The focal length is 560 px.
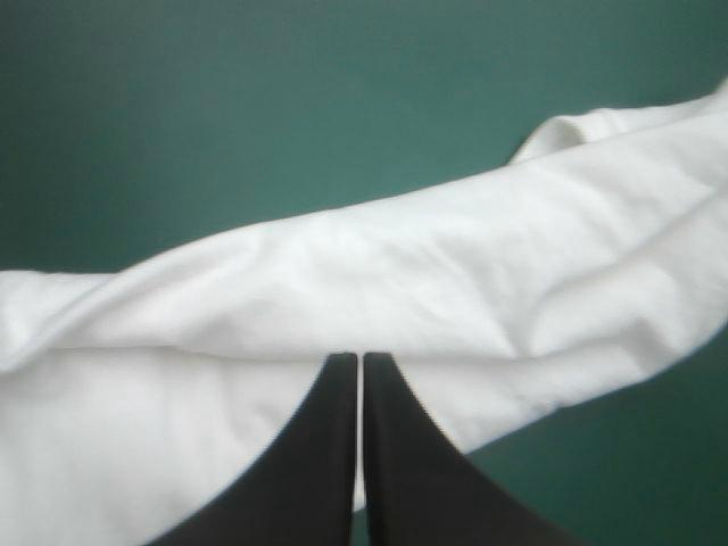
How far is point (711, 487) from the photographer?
11.22 inches

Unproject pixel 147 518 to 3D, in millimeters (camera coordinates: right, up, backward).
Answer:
(-88, -113, -236)

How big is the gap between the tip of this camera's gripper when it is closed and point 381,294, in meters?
0.126

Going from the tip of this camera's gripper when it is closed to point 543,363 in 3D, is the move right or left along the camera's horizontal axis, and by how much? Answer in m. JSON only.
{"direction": "right", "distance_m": 0.085}

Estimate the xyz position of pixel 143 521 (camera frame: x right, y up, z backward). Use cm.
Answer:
(-8.9, -11.5, -23.5)

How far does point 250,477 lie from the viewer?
7.3 cm

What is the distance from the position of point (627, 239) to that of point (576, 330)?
0.055 metres

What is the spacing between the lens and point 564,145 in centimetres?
29.2

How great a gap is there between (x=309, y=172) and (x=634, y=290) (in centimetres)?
16.7

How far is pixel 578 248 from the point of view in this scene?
0.270 metres

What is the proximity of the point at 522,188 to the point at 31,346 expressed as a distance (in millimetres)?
223

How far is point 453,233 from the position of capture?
257mm

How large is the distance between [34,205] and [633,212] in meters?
0.279

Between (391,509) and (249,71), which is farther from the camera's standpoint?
(249,71)

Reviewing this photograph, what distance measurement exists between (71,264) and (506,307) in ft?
0.634

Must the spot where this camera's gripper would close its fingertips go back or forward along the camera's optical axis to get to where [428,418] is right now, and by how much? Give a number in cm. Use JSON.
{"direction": "back", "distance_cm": 3.0}

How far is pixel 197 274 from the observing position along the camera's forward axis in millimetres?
232

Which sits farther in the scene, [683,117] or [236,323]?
[683,117]

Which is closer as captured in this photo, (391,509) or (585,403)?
(391,509)

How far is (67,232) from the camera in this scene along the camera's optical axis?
245mm

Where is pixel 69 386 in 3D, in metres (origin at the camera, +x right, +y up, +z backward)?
(-0.120, -0.059, -0.235)

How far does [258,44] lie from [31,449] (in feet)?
0.667

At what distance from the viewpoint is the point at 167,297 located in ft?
0.748

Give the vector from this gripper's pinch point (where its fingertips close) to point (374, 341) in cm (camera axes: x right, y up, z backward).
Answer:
(0.5, -1.0, -12.2)

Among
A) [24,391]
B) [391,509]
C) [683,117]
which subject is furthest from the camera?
[683,117]

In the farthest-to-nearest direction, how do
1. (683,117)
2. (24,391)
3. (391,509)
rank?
(683,117)
(24,391)
(391,509)

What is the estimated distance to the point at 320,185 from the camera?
0.269 metres
